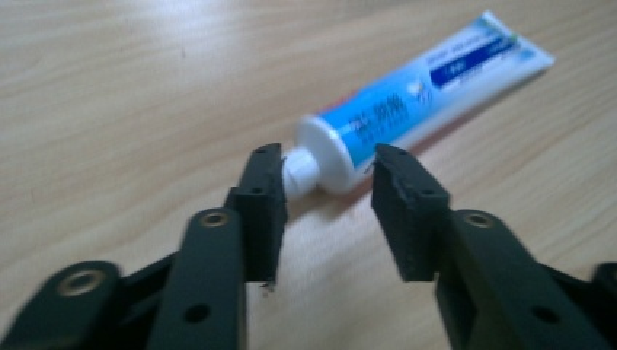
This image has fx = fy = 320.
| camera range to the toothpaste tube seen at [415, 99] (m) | 0.149 |
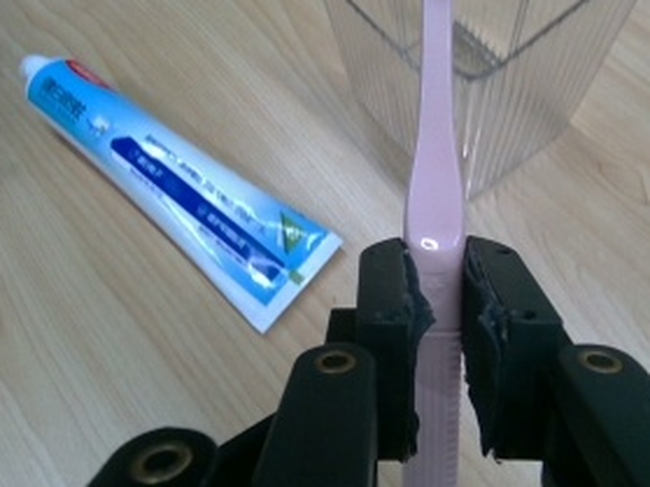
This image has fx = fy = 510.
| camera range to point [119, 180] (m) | 0.274 |
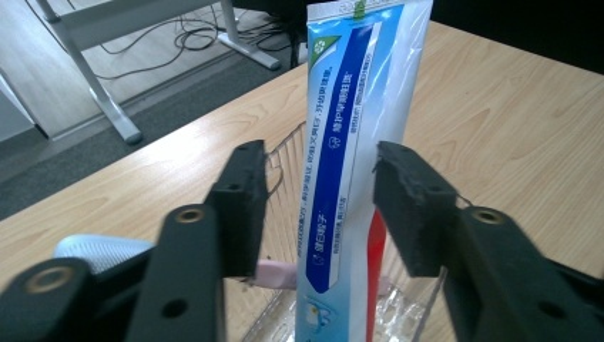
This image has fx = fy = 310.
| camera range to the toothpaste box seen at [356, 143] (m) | 0.119 |
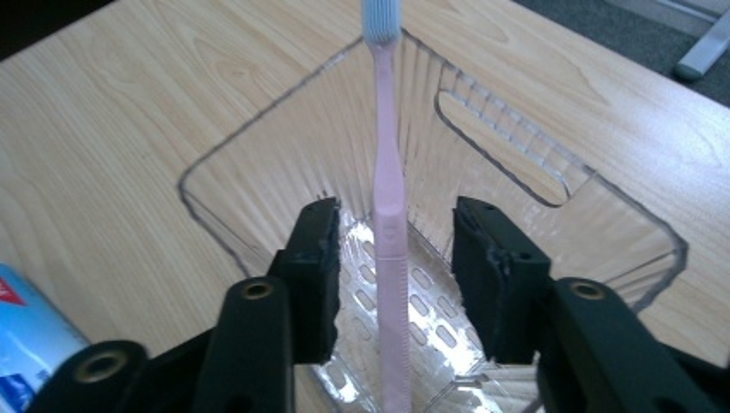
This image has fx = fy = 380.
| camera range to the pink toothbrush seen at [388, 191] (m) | 0.118 |
